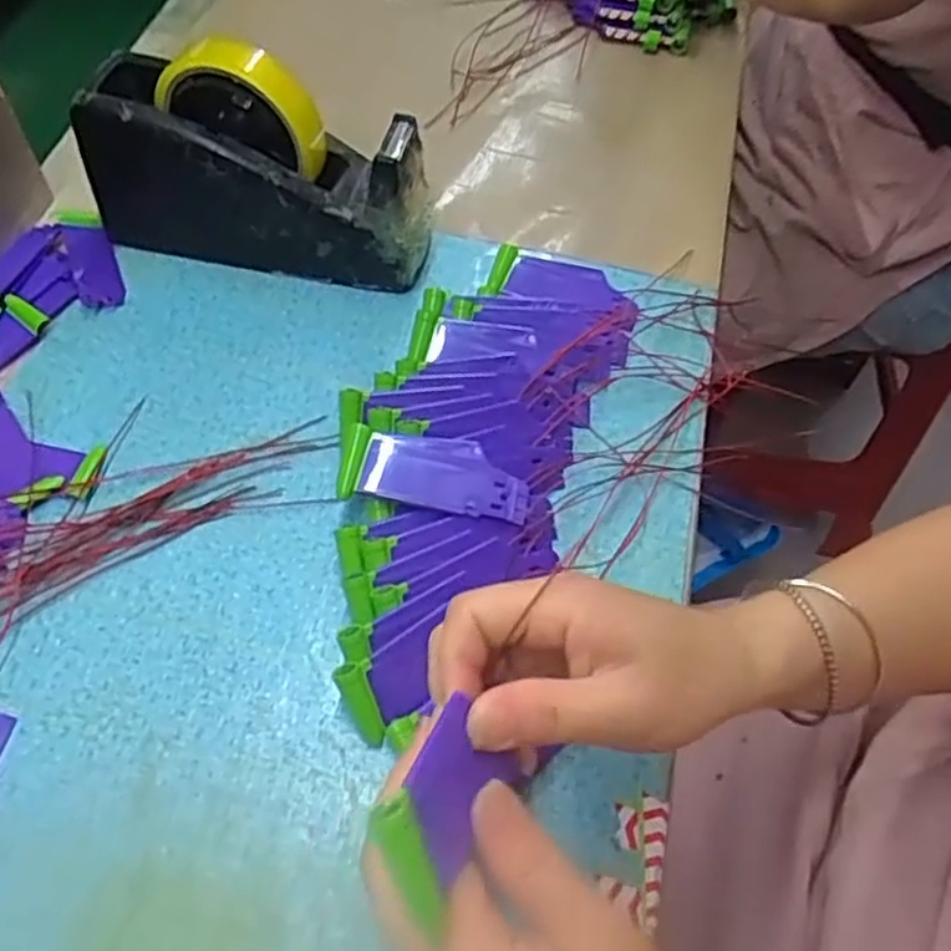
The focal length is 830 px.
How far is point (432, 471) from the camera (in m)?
0.39
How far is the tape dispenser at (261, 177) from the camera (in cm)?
46.5
